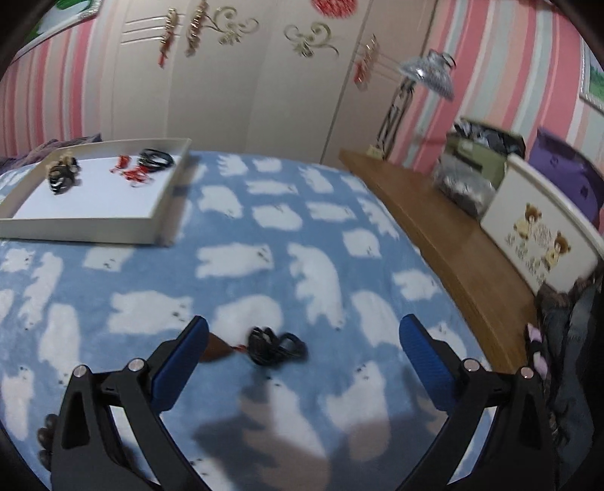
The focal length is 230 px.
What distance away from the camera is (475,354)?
0.194 m

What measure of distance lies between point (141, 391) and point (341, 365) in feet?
0.489

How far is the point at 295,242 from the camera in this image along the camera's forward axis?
0.259m

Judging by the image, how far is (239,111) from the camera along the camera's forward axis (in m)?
0.915

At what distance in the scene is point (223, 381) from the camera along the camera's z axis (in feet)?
0.440

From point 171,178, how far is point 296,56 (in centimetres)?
94.8

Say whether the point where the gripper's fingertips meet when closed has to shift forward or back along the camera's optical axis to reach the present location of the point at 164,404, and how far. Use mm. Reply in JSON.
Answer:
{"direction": "back", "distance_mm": 71}

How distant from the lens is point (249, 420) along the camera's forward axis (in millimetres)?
118

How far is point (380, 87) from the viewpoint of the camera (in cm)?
94.7

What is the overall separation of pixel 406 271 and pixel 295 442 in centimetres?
23.4

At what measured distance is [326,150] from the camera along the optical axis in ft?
3.747

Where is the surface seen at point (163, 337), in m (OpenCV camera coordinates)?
(-0.104, 0.067, 0.142)

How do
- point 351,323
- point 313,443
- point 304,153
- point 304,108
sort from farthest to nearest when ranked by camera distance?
point 304,153
point 304,108
point 351,323
point 313,443

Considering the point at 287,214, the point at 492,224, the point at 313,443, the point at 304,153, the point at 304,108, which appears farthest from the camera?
the point at 304,153

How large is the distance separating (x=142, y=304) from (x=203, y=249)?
0.279 feet

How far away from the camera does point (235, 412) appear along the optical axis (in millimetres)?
119

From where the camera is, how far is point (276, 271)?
0.729ft

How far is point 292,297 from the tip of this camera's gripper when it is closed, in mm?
76

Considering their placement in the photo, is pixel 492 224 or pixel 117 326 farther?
pixel 492 224

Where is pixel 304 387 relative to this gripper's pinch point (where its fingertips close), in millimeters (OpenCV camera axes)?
(0, 64, 16)

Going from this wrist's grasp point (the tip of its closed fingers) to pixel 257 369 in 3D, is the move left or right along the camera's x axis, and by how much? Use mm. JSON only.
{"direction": "left", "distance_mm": 33}

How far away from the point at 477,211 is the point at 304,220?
1.979 feet

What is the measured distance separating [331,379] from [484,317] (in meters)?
0.257

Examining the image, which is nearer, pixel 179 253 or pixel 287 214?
pixel 179 253

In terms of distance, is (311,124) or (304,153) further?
(304,153)

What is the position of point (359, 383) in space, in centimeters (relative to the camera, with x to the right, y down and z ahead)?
(4.5, 10.6, 15.6)

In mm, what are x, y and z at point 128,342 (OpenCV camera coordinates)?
(-130, 71, 128)
